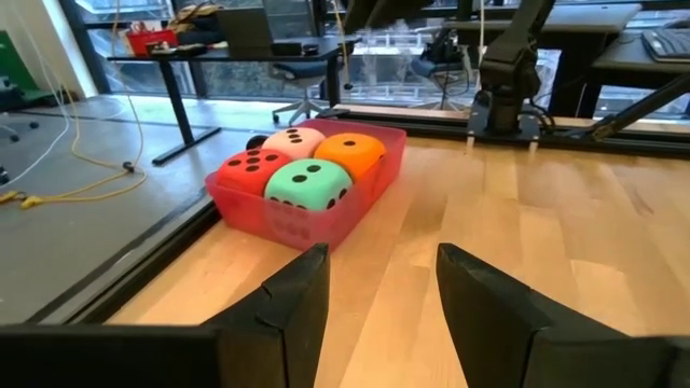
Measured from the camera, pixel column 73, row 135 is 314.0 cm away.
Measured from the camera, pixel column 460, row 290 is 8.7 cm away.
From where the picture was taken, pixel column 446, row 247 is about 10.3 cm away.
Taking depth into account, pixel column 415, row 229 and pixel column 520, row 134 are 32.0 cm apart.
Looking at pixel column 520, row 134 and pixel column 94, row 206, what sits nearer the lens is pixel column 520, row 134.
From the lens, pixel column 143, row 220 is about 197.1 cm away.
